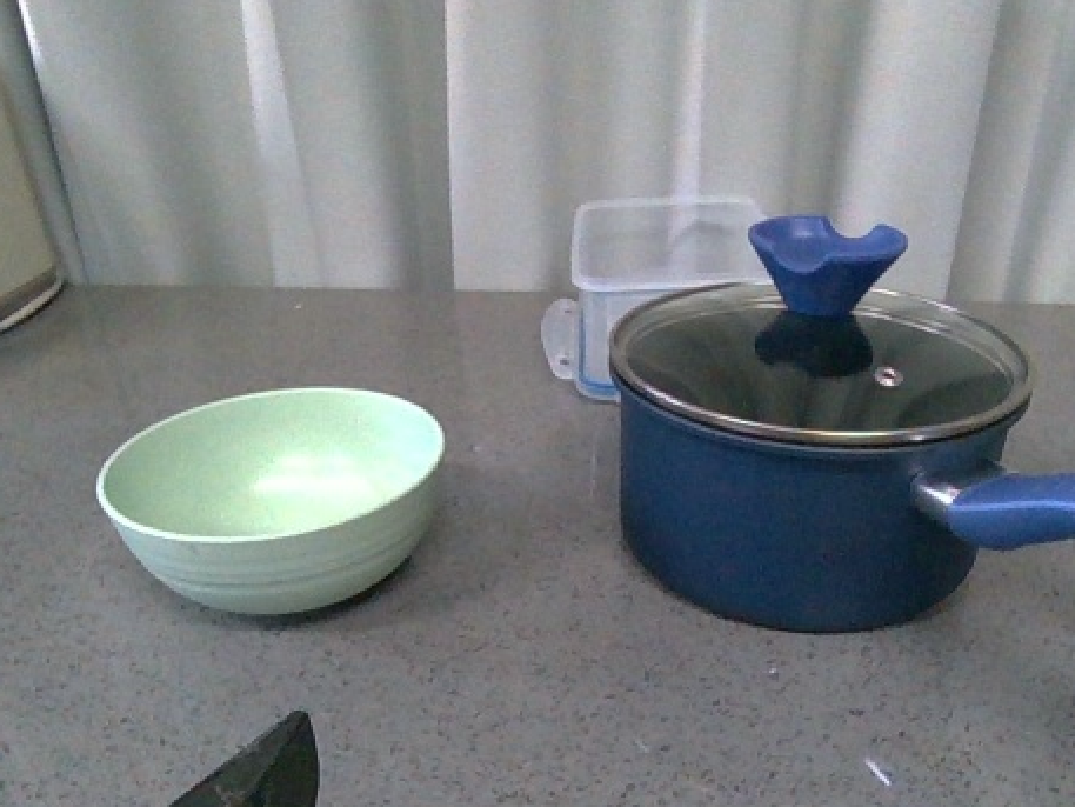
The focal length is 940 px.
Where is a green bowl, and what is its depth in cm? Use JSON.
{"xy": [269, 504], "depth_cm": 43.2}
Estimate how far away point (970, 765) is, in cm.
30.9
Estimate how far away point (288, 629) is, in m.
0.37
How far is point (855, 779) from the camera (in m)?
0.30
